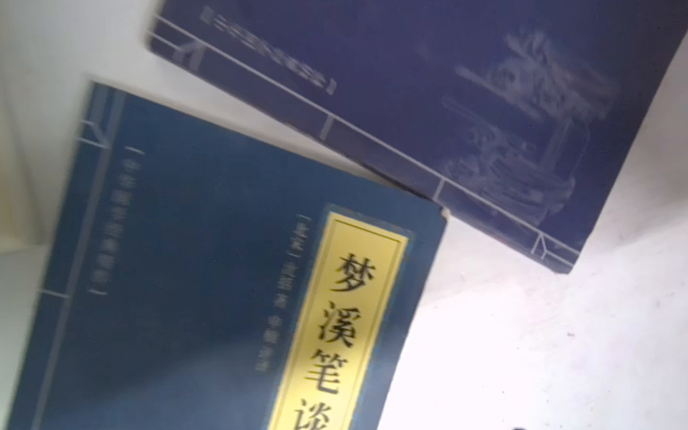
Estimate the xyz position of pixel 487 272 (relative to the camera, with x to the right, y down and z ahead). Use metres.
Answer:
(0.060, 0.023, 0.148)

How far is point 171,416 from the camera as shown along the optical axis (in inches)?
5.07

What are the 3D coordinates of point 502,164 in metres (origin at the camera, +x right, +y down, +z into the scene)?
(0.062, -0.018, 0.140)

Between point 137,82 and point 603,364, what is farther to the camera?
point 603,364

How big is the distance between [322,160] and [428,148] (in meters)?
0.04

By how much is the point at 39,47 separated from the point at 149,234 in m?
0.07

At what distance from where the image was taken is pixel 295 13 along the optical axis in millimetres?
130

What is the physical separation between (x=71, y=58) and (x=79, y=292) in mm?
74

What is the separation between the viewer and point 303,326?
0.14 metres

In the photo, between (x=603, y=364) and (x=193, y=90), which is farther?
(x=603, y=364)

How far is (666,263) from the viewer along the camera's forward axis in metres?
0.16

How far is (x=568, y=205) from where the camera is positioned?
0.15 metres

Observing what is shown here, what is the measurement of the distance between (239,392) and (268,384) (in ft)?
0.04

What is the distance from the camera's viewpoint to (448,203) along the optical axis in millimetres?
139

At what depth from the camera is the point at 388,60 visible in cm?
13.4

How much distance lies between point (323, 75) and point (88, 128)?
0.265 feet

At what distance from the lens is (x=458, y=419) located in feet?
0.49

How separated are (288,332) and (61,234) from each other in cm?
8.4

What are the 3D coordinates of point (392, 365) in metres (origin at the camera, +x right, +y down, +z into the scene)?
(0.020, 0.058, 0.141)

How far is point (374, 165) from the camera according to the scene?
0.14 m
